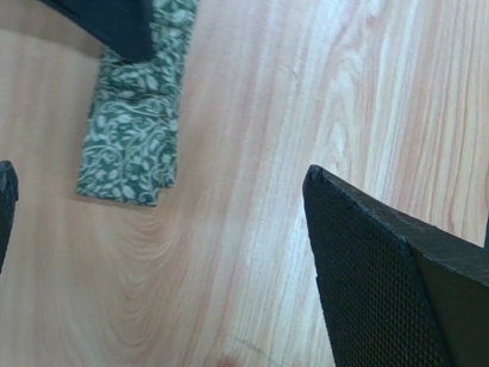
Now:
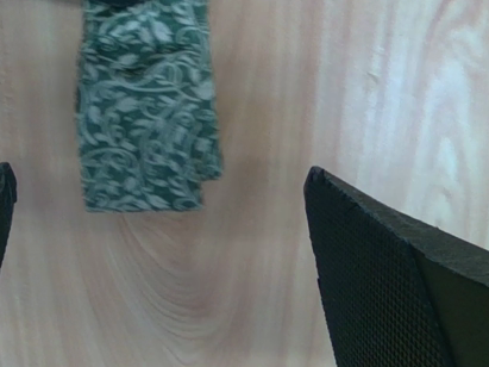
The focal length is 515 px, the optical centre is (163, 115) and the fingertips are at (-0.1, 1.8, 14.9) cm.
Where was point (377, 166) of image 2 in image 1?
[292, 136]
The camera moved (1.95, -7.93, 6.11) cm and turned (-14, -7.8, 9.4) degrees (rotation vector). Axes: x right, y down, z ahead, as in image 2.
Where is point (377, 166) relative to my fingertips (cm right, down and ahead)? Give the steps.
Match in image 1: (292, 136)
Lens distortion: small
Corrected for the turn = (292, 136) rotated by (14, 7.8, -9.4) degrees = (365, -22)
Disparity in y = -22 - 166 = -188 px
Pixels from centre = -22 - 115 = -137 px
Depth = (focal length * move down - pixels from centre * move ahead) / disparity = (515 * (-7.93) - (-137) * 6.11) / (-188) = (-4083.95 - (-837.07)) / (-188) = -3246.88 / (-188) = 17.3 cm
Right of the camera = (x - centre x) * depth / focal length = (377 - 163) * 17.3 / 515 = 7.2 cm
Down from the camera = (y - centre y) * depth / focal length = (166 - 115) * 17.3 / 515 = 1.7 cm
Offset = (right, down, depth) - fingertips = (7.2, 1.7, 17.3) - (-0.1, 1.8, 14.9) = (7.3, -0.1, 2.4) cm
If I closed now, would that point be between the fingertips? no
